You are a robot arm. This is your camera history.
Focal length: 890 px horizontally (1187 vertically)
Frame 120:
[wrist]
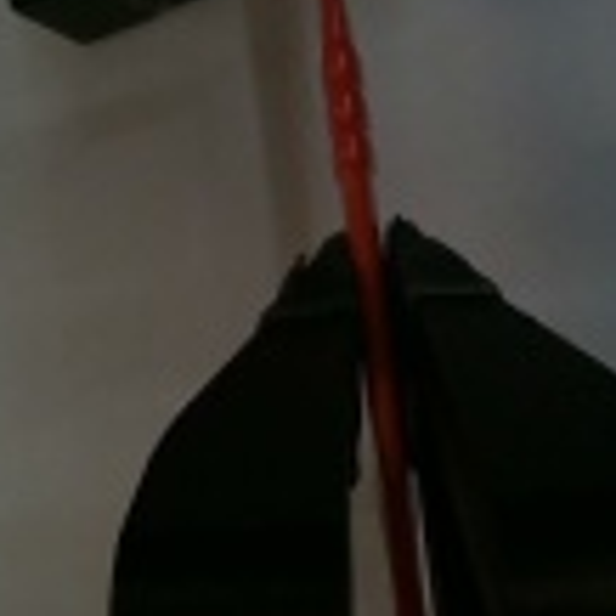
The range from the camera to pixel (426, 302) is 4.3in.
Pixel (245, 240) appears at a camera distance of 8.6in.
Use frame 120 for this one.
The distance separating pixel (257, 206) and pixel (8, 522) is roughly 3.5in.
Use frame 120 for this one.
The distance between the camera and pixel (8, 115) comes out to 9.1in.
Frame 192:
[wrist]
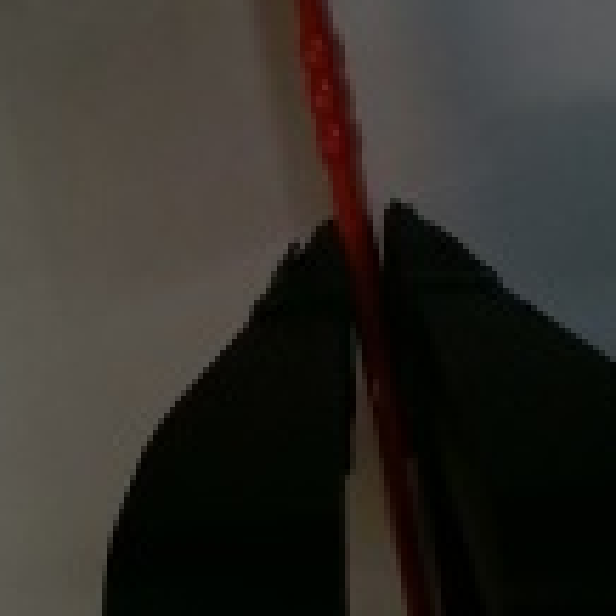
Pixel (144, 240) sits 7.2in from the camera.
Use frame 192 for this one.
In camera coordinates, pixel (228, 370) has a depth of 3.9in.
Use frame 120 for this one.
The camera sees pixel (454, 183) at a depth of 8.3in.
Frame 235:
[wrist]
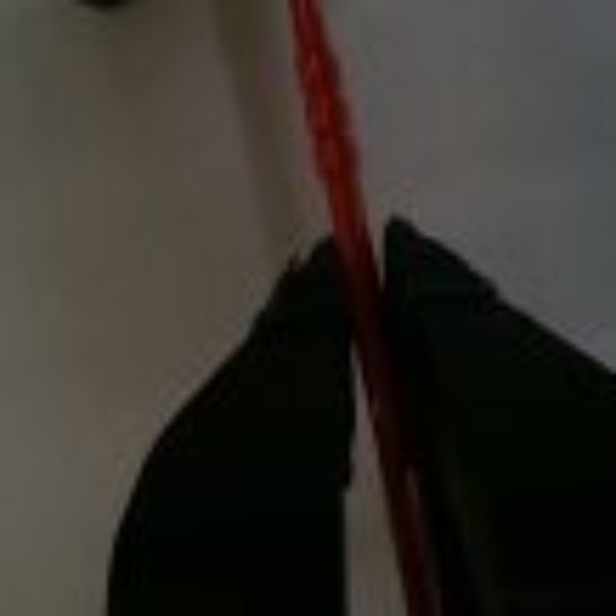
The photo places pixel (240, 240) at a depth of 9.0in.
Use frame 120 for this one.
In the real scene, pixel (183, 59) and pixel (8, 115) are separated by 1.9in, point to point.
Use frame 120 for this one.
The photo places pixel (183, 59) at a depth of 8.7in.
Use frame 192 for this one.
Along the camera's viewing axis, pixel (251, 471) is 3.3in out.
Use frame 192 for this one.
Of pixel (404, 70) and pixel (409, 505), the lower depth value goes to pixel (409, 505).
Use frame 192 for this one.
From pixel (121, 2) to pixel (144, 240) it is 1.4in.
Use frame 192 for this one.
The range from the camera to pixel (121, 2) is 7.0in.
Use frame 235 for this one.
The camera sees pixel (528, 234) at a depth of 8.5in.
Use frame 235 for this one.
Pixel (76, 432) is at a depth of 9.5in.
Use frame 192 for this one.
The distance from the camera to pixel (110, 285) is 7.3in.
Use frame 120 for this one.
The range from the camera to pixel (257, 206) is 8.6in.
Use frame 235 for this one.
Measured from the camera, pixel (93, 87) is 9.1in away.
